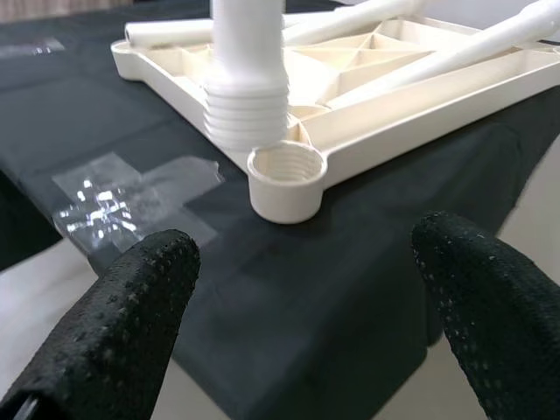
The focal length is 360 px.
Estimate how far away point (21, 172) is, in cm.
28.7
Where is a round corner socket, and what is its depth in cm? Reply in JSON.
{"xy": [300, 184], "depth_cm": 22.8}
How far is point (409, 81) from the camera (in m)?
0.336
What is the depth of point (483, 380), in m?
0.071
